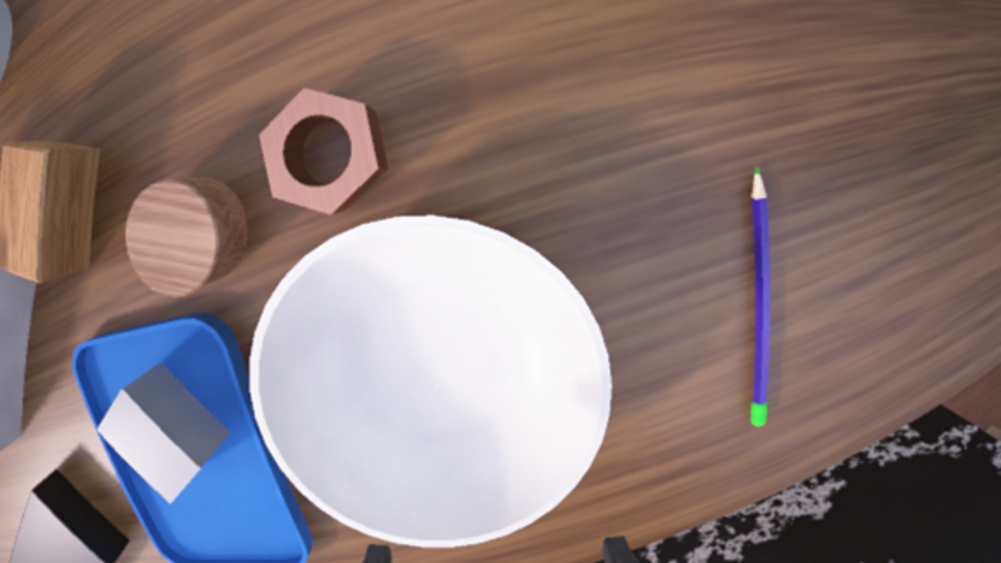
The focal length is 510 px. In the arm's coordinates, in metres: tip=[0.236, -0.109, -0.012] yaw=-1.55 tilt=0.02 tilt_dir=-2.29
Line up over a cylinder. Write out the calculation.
Cylinder: pixel (185, 235)
Going straight down, the gripper lands at: (491, 468)
Gap right in the image: about -0.106 m
Gap up in the image: about 0.100 m
Image right, in the arm's axes = (cos(yaw), sin(yaw)) = (cos(-1.55), sin(-1.55)) = (0.021, -1.000)
Image up, in the arm's axes = (-sin(yaw), cos(yaw)) = (1.000, 0.021)
Move = gap right * image right + gap up * image up = -0.106 * (0.021, -1.000) + 0.100 * (1.000, 0.021) = (0.098, 0.108) m
New position = tip + move = (0.236, -0.109) + (0.098, 0.108) = (0.334, -0.001) m
Length of the move = sqrt(0.098^2 + 0.108^2) = 0.146 m
Lined up already (within 0.02 m)? 0.146 >= 0.02, so no
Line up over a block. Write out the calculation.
Block: pixel (162, 431)
Going straight down, the gripper lands at: (491, 468)
Gap right in the image: about -0.129 m
Gap up in the image: about 0.026 m
Image right, in the arm's axes = (cos(yaw), sin(yaw)) = (cos(-1.55), sin(-1.55)) = (0.021, -1.000)
Image up, in the arm's axes = (-sin(yaw), cos(yaw)) = (1.000, 0.021)
Move = gap right * image right + gap up * image up = -0.129 * (0.021, -1.000) + 0.026 * (1.000, 0.021) = (0.023, 0.130) m
New position = tip + move = (0.236, -0.109) + (0.023, 0.130) = (0.259, 0.021) m
Length of the move = sqrt(0.023^2 + 0.130^2) = 0.132 m
Lined up already (within 0.02 m)? 0.132 >= 0.02, so no
